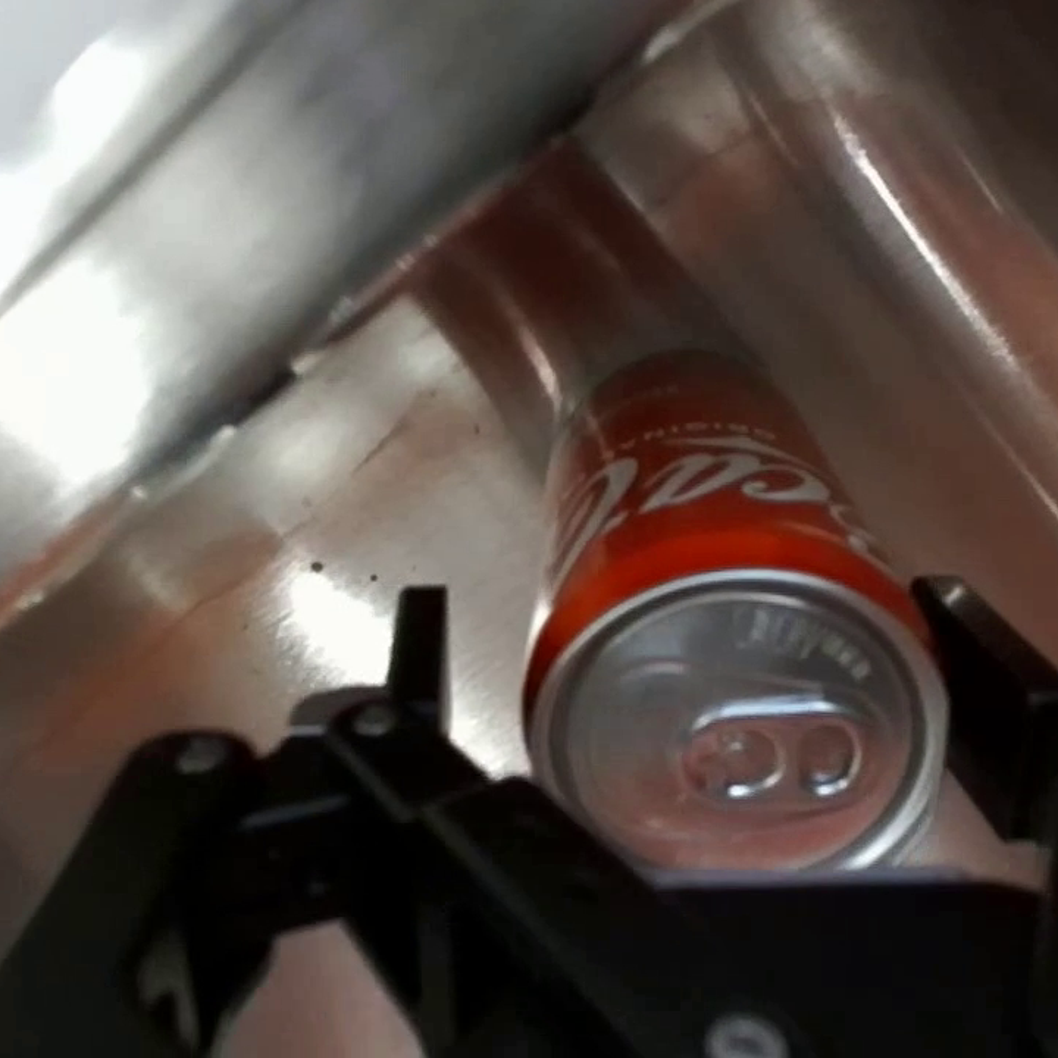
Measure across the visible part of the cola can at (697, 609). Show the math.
Real size ≈ 4.9 cm
Edge pixels: (537, 609), (914, 609)
Size in the image = 914 - 537 = 377 px
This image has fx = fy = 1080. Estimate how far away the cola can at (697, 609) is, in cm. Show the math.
Depth = focal length × real size / size in the image = 1080 × 4.9 / 377 = 14.0 cm
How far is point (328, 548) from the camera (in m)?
0.24
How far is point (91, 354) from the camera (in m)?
0.12
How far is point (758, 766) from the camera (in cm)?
14.0
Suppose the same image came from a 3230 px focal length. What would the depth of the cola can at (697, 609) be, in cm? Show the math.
Depth = focal length × real size / size in the image = 3230 × 4.9 / 377 = 42.0 cm
